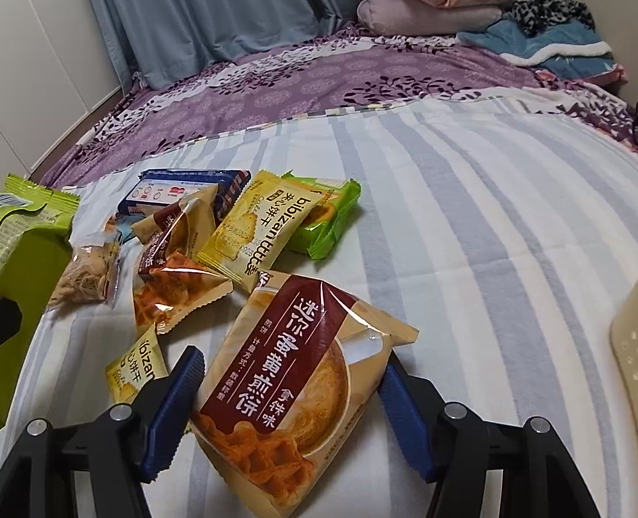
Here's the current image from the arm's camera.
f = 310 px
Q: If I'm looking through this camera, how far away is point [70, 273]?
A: about 208 millimeters
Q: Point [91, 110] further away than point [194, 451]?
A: yep
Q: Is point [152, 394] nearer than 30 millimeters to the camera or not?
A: nope
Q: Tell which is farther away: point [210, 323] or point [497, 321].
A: point [210, 323]
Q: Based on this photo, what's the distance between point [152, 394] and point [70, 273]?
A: about 214 millimeters
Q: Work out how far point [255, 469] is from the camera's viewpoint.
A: about 89 millimeters
